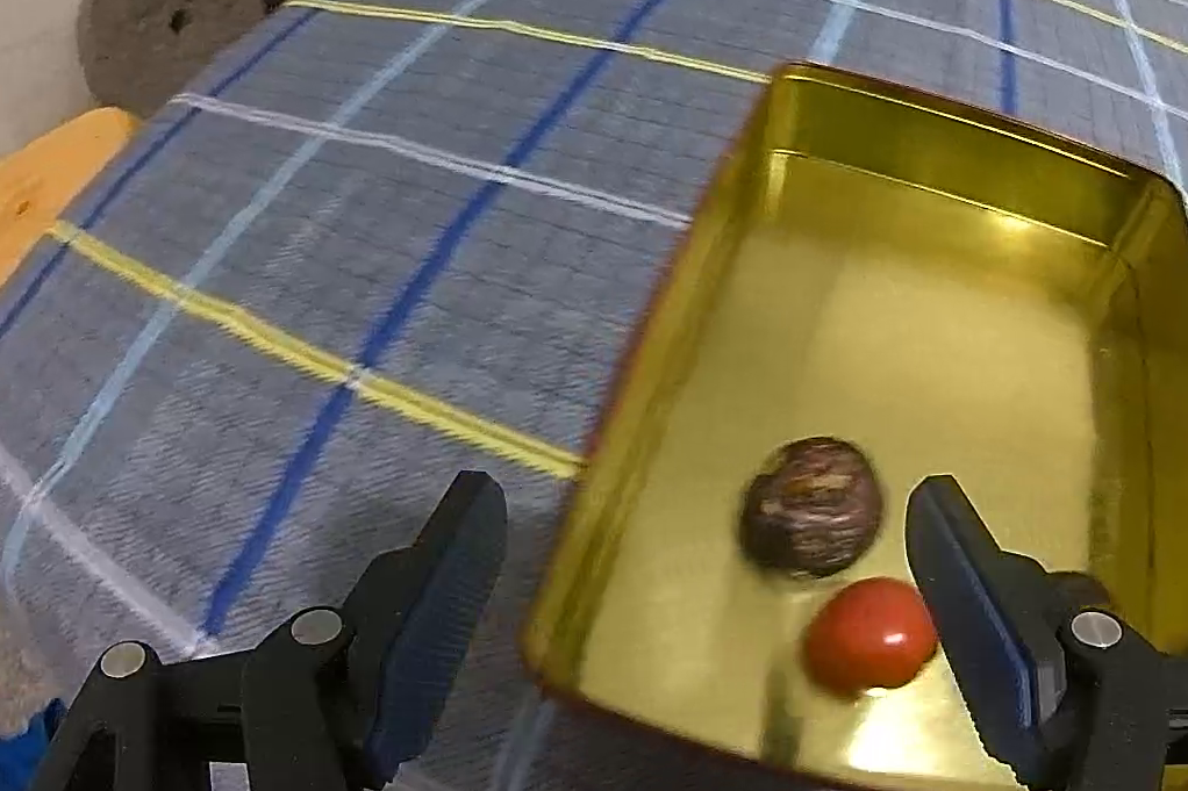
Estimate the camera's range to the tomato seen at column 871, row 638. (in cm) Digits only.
15.7

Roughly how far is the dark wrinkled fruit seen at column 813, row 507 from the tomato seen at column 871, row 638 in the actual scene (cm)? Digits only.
3.9

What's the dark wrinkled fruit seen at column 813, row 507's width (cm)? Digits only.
3.7

